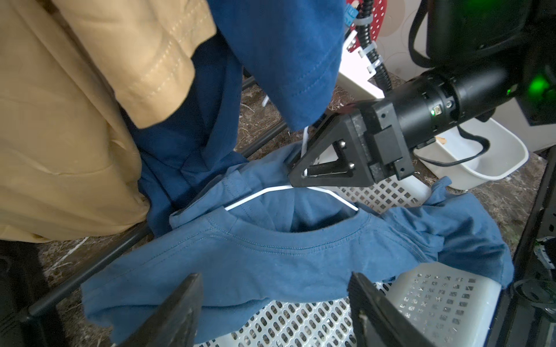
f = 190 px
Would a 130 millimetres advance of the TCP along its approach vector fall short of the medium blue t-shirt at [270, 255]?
No

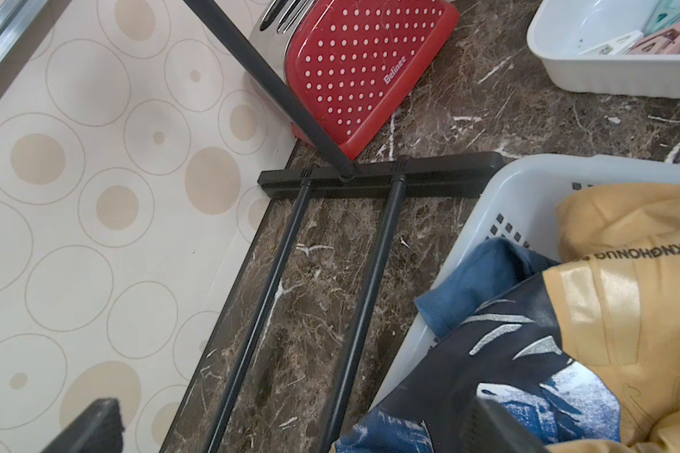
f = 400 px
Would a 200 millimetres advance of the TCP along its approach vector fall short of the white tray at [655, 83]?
Yes

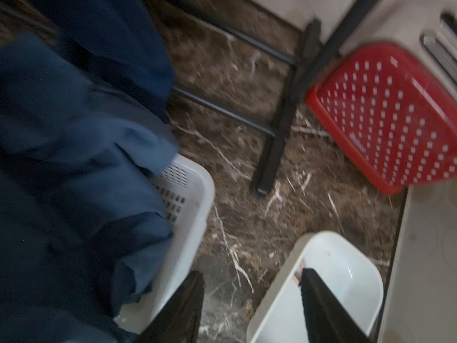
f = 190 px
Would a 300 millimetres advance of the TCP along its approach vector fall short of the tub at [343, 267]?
No

